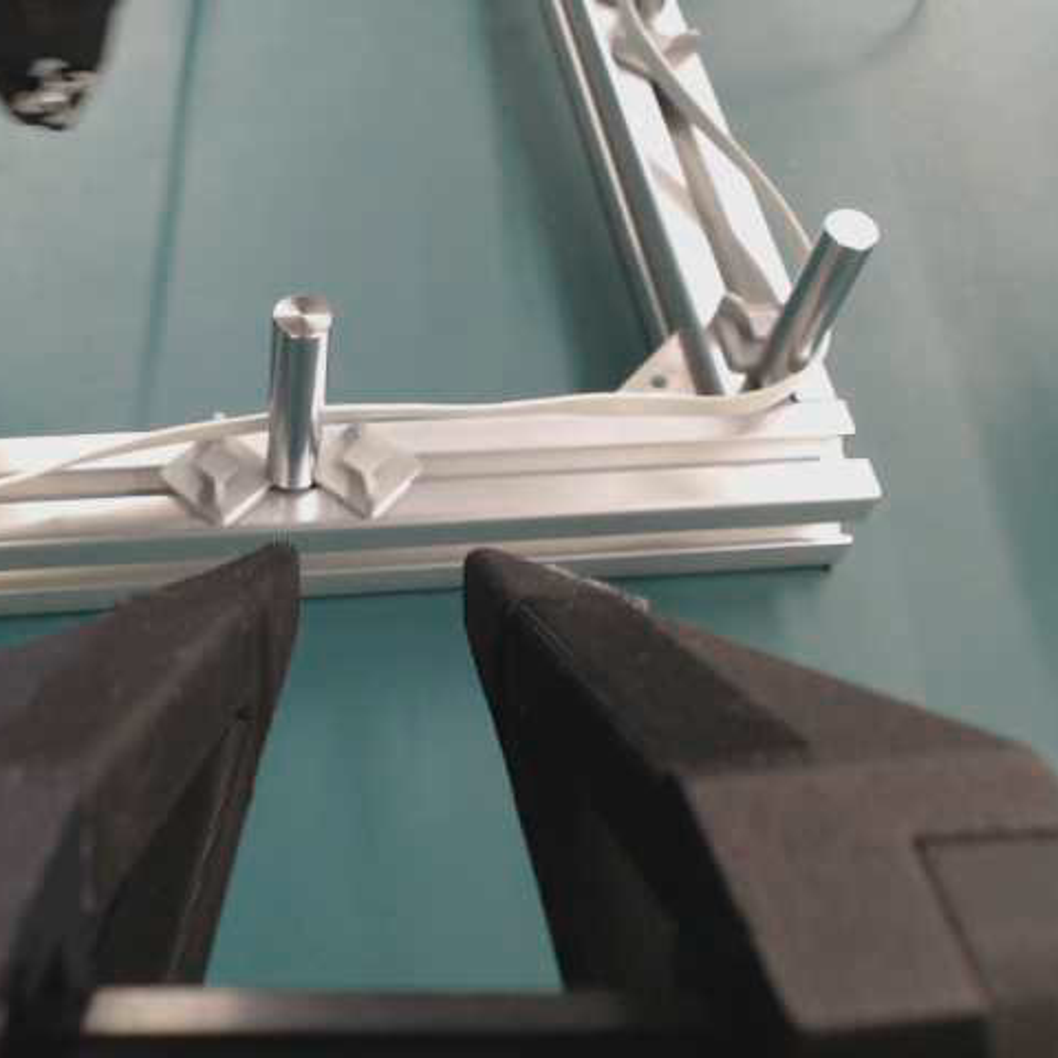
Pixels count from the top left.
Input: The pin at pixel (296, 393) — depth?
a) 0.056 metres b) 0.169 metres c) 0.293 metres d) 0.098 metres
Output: c
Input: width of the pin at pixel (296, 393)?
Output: 0.012 metres
